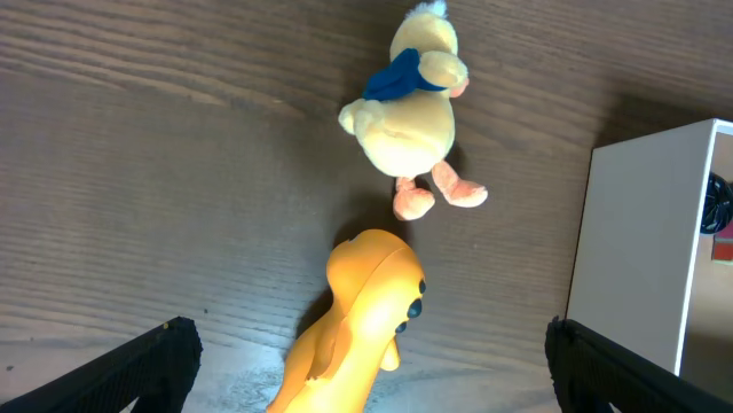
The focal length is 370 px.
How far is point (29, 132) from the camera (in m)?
0.266
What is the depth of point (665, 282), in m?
0.222
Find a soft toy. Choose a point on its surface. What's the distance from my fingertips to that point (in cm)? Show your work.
Where the fingertips would meet: at (365, 339), depth ≈ 9.5 cm
Soft toy: at (401, 122), depth ≈ 23.5 cm
Ahead = object depth - fingertip depth = 23.5 - 9.5 = 14.0 cm
Right of the fingertips ≈ 2.1 cm
Down from the fingertips ≈ -8.7 cm
Straight-line distance = √(ahead² + right² + down²) = √(14.0² + 2.1² + (-8.7)²) = 16.6 cm
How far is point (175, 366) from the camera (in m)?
0.087
